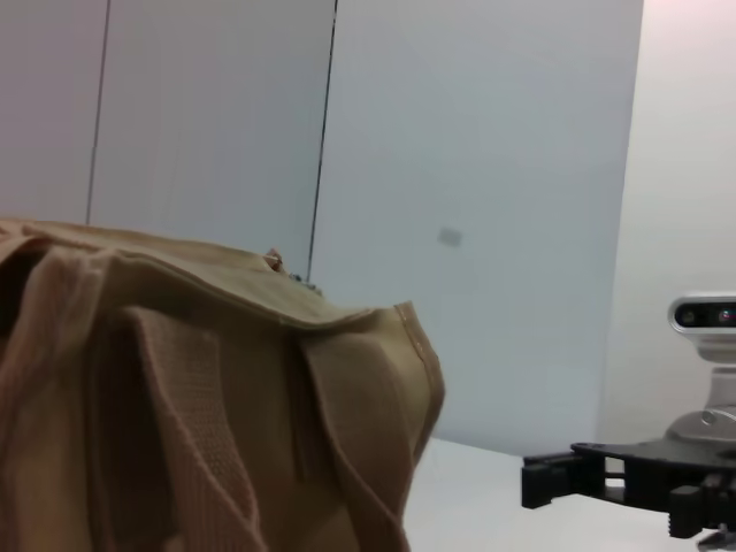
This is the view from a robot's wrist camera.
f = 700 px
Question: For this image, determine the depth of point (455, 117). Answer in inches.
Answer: Looking through the camera, point (455, 117) is about 37.8 in away.

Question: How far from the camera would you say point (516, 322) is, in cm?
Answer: Point (516, 322) appears at a camera distance of 96.9 cm.

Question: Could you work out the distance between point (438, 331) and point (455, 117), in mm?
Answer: The direct distance between point (438, 331) and point (455, 117) works out to 301 mm.

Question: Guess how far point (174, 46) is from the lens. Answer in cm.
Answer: The camera is separated from point (174, 46) by 67.0 cm.

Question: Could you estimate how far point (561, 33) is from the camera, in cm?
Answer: Looking through the camera, point (561, 33) is about 90.4 cm away.

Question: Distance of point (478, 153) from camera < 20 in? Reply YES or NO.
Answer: NO.

